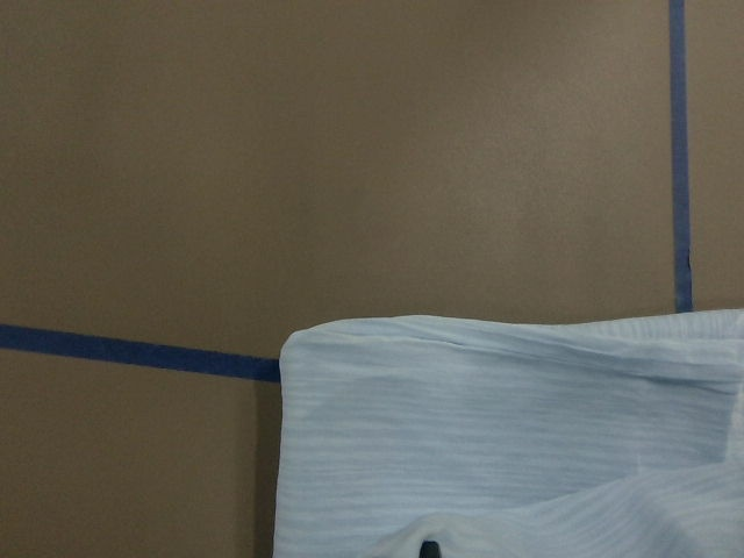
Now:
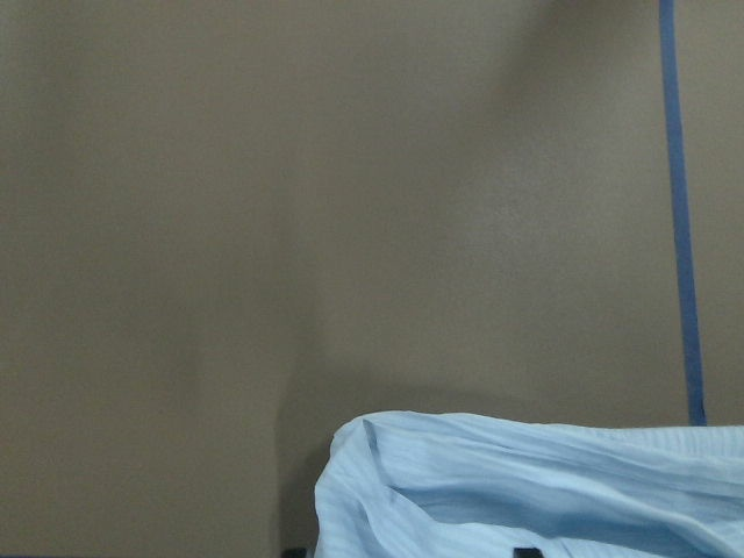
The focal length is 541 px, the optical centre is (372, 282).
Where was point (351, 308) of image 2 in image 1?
[341, 145]
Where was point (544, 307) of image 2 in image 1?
[533, 163]
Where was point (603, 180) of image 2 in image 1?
[601, 51]
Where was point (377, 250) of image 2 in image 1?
[370, 94]
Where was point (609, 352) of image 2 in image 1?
[595, 212]
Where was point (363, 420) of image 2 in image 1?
moved
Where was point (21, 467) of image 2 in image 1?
[8, 260]
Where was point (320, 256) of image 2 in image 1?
[313, 94]
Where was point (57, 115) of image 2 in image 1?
out of view
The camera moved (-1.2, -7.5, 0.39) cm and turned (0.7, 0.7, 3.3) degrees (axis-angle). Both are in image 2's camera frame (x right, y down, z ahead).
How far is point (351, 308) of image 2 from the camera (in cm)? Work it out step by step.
Match in image 1: (341, 145)
Lens distortion: small
With the camera's turn undone = (341, 145) rotated by (-0.7, -0.7, -3.3) degrees = (327, 154)
Shift in y = 154 - 308 = -154 px
Pixels from centre = 154 - 282 = -128 px
Depth = (focal length * move down - pixels from centre * move ahead) / shift = (541 * (-7.5) - (-128) * 0.39) / (-154) = (-4057.5 - (-49.92)) / (-154) = -4007.58 / (-154) = 26.0 cm
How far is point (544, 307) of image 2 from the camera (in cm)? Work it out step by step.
Match in image 1: (533, 163)
Lens distortion: small
With the camera's turn undone = (533, 163) rotated by (-0.7, -0.7, -3.3) degrees = (519, 161)
Shift in y = 161 - 307 = -146 px
Pixels from centre = 161 - 282 = -121 px
Depth = (focal length * move down - pixels from centre * move ahead) / shift = (541 * (-7.5) - (-121) * 0.39) / (-146) = (-4057.5 - (-47.19)) / (-146) = -4010.31 / (-146) = 27.5 cm
